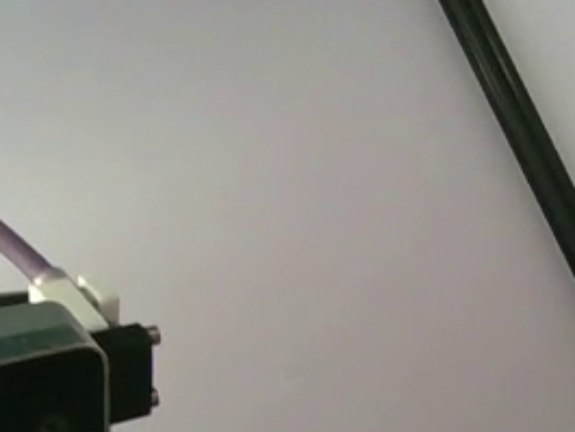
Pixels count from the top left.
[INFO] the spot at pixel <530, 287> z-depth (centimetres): 84
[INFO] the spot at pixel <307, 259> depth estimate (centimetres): 80
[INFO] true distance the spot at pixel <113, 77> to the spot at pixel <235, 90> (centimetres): 11
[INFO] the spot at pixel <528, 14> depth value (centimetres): 82
